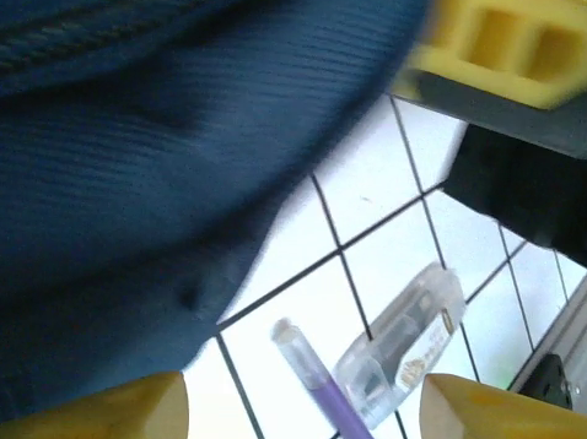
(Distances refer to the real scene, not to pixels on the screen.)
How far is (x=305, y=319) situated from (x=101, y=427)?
22.0cm

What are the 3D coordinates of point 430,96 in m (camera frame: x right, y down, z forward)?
(0.027, -0.024, 0.094)

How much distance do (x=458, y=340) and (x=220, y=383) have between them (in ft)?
0.722

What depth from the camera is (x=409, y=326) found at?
328 millimetres

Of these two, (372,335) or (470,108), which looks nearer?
(470,108)

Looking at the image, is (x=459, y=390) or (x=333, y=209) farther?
(x=333, y=209)

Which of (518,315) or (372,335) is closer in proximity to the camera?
(372,335)

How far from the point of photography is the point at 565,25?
8.8cm

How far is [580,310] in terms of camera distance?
0.548 m

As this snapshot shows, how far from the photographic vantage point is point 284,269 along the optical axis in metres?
0.278

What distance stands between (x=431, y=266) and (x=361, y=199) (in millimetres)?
90

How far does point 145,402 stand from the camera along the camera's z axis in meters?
0.076

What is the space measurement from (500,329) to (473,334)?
1.81 inches

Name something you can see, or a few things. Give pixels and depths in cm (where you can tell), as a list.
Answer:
- purple pen (335,407): 28.7 cm
- clear case (400,346)

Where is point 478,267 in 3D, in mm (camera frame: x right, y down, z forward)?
(159, 42, 415)

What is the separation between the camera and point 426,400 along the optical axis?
3.56 inches

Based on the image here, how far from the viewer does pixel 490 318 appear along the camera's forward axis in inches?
16.57

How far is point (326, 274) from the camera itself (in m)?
0.299
